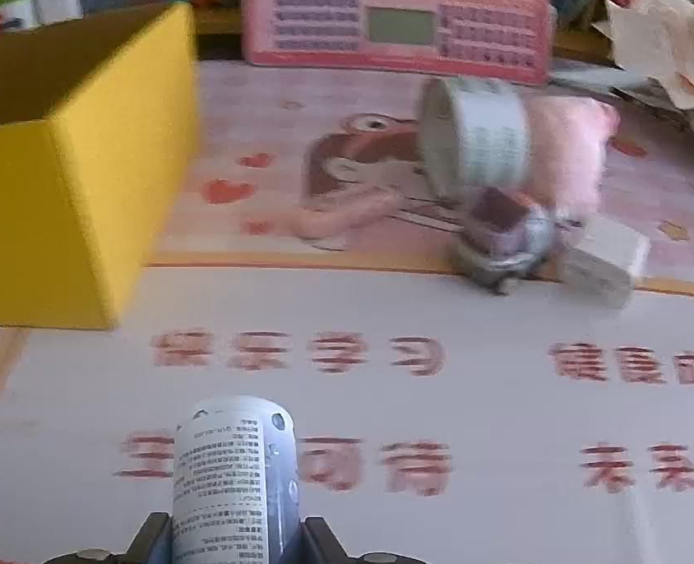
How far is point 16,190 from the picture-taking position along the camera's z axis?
24.0 centimetres

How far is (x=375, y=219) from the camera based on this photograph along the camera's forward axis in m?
0.380

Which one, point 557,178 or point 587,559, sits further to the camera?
point 557,178

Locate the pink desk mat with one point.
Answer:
(501,413)

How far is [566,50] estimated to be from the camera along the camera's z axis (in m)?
0.621

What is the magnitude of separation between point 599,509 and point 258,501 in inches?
6.72

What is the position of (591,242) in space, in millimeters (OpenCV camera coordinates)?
(140, -26, 332)

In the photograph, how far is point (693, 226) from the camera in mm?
414

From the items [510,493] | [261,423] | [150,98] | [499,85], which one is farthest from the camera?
[499,85]

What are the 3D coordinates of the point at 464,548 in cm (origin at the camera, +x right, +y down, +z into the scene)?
(4.7, 9.7, 21.3)

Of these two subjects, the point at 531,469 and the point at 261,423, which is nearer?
the point at 261,423

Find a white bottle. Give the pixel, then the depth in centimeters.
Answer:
(235, 545), 11.4 centimeters

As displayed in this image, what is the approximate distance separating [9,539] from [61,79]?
0.346m

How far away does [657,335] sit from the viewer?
0.314 metres

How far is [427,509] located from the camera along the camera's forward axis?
0.226m

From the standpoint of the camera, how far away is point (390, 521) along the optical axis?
220 mm

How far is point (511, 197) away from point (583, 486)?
0.506 ft

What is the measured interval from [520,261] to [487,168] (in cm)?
6.5

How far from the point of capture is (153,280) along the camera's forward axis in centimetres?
32.7
